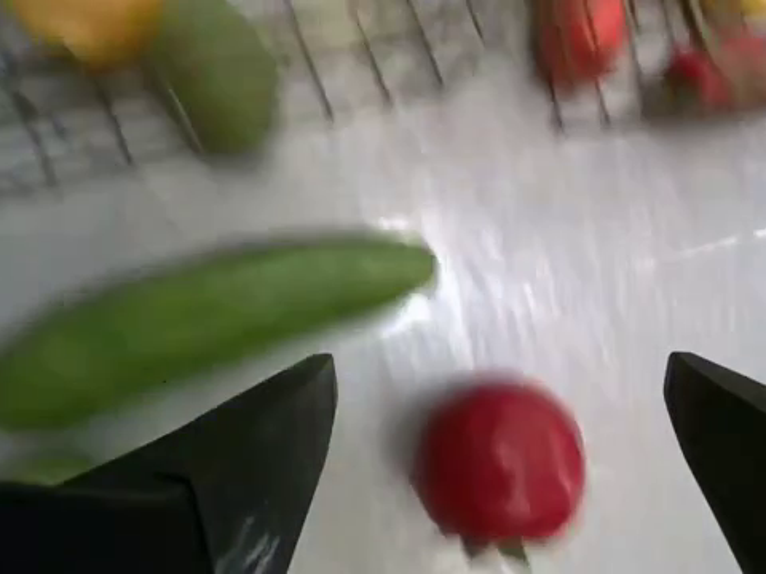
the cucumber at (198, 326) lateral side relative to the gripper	left
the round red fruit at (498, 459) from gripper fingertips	9.0 cm
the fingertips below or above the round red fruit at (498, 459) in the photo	above
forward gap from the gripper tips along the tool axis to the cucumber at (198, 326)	6.6 cm
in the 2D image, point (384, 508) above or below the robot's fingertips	below
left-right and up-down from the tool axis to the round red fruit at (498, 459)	right: 0.6 cm, down: 6.8 cm
